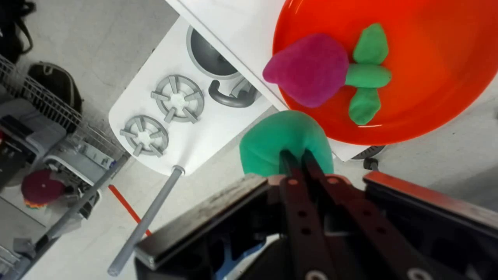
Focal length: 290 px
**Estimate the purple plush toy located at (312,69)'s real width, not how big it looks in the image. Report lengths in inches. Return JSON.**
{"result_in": 2.3}

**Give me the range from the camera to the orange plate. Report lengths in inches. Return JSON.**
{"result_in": 9.7}

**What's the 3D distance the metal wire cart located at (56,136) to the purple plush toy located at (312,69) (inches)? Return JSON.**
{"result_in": 51.8}

